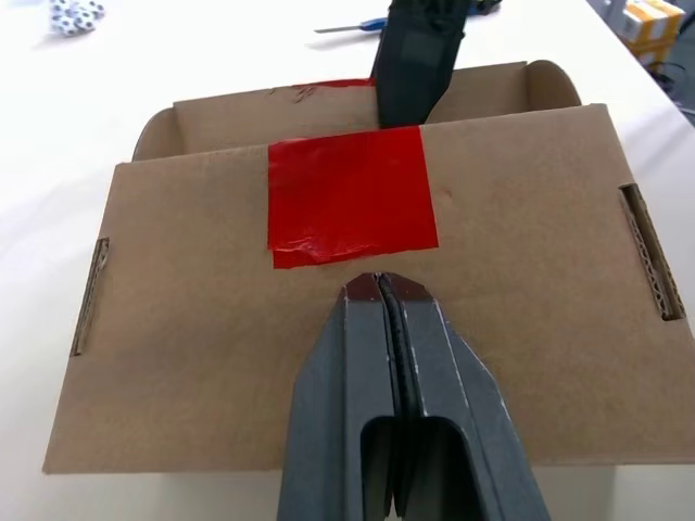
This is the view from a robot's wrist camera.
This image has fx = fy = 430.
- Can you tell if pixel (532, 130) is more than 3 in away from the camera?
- Yes.
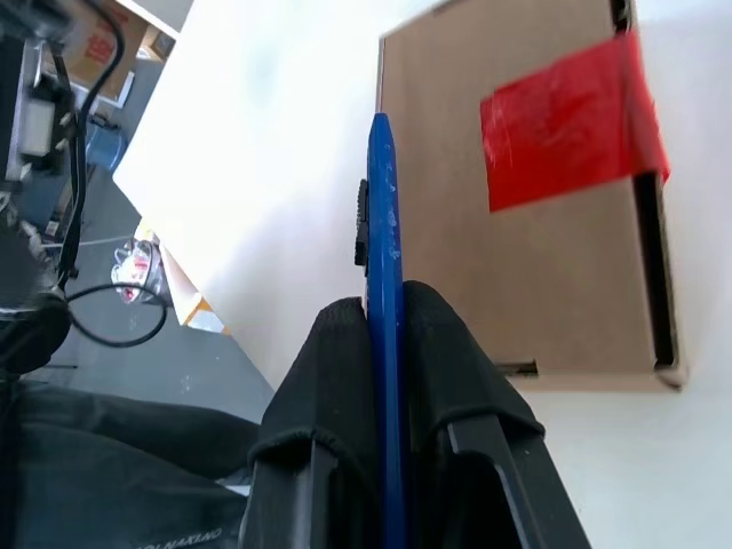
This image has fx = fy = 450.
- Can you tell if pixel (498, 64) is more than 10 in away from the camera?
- No.
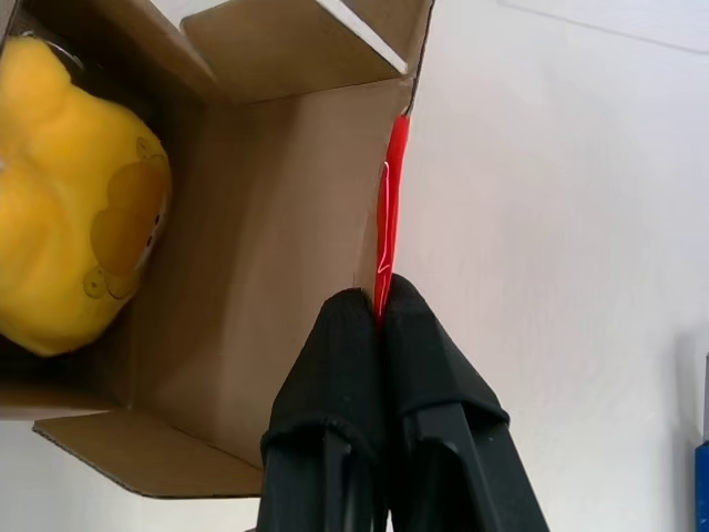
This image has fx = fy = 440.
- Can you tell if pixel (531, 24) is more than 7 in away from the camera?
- Yes.
